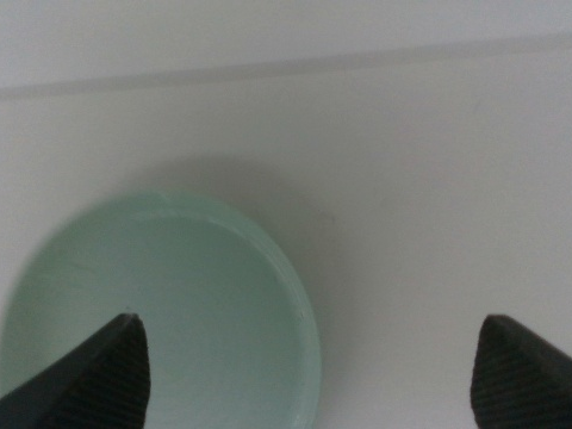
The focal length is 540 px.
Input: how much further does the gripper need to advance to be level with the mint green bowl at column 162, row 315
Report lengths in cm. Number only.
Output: 18.1
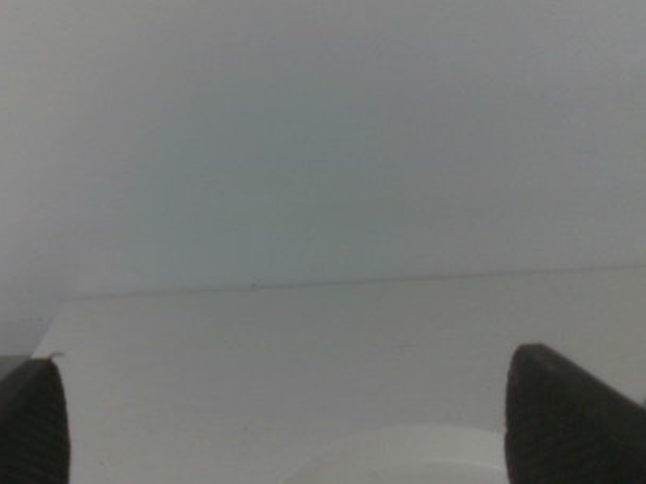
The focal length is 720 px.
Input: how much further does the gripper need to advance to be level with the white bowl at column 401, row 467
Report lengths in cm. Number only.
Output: 22.3
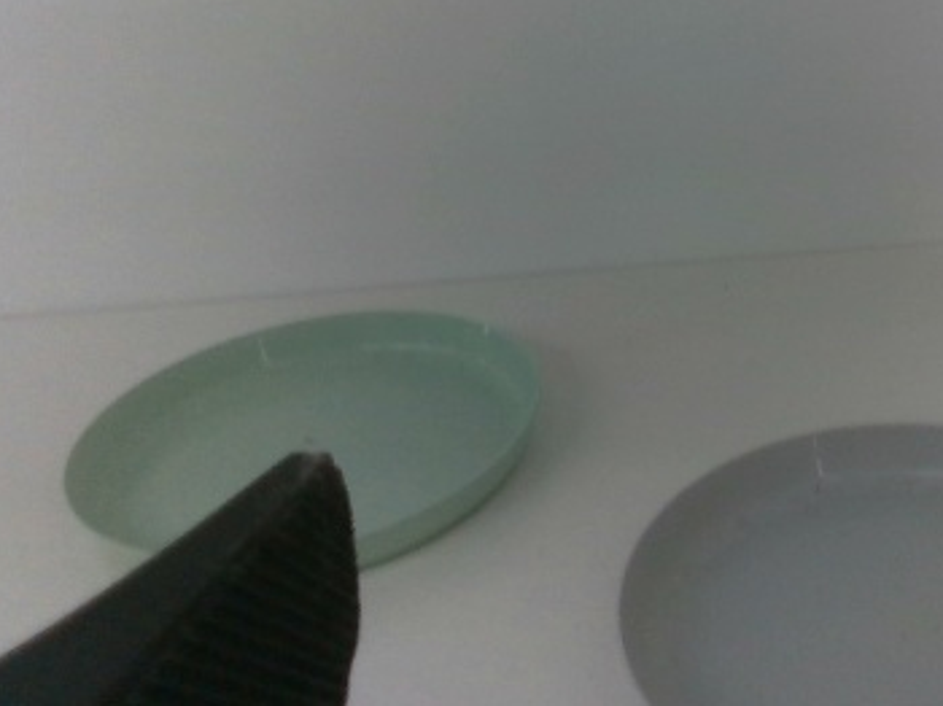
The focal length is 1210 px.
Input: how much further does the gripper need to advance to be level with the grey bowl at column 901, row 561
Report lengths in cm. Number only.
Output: 25.4
